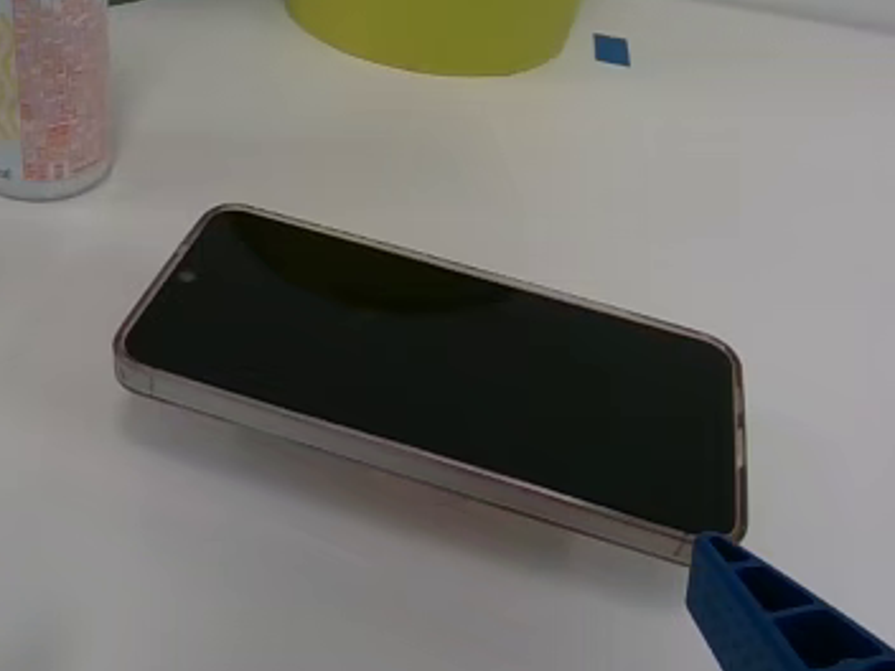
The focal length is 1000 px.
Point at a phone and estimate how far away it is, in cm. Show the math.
Position in the image: (578, 415)
Edge pixels: (154, 283), (744, 464)
Apparent size = √((744 − 154)² + (464 − 283)²) = 617 px
Real size ≈ 16.2 cm
Distance = focal length × real size ÷ apparent size = 1000 × 16.2 ÷ 617 = 26.3 cm
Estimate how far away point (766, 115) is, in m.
0.504
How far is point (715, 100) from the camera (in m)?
0.510
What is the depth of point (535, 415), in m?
0.256
